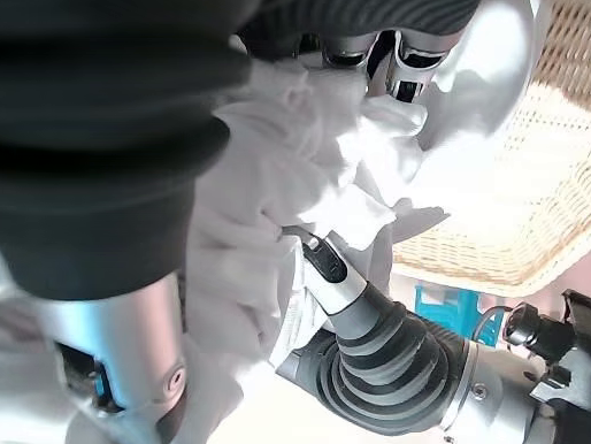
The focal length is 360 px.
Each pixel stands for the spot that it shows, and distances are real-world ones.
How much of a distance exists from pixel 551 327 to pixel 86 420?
7.61 inches

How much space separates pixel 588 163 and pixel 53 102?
0.44 m

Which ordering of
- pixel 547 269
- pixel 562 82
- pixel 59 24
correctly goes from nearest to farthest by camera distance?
pixel 59 24 < pixel 562 82 < pixel 547 269

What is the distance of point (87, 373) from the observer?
0.07 metres

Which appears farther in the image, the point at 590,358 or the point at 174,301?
the point at 590,358

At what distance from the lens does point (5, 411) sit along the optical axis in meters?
0.07

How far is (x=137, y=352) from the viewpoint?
2.86 inches

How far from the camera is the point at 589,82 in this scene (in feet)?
0.97

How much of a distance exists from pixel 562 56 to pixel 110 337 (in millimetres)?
356

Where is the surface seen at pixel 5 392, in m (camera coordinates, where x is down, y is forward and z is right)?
(0.036, 0.074, -0.061)

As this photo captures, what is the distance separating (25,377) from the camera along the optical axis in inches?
3.02

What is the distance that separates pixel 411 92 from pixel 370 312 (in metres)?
0.10

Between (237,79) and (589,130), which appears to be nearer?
(237,79)

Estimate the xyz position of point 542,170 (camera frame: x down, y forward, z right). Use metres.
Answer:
(-0.053, 0.382, 0.256)

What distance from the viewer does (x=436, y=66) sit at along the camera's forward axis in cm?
12.3

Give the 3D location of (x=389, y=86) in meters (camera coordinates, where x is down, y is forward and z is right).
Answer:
(-0.049, 0.135, 0.034)

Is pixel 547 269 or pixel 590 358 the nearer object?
pixel 590 358

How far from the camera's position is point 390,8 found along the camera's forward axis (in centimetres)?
8.0

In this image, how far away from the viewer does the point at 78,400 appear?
0.07 metres

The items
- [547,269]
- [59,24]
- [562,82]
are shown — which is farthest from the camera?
[547,269]

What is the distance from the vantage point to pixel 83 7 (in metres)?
0.04

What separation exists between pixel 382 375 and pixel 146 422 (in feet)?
0.41

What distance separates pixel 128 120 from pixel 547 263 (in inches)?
18.82
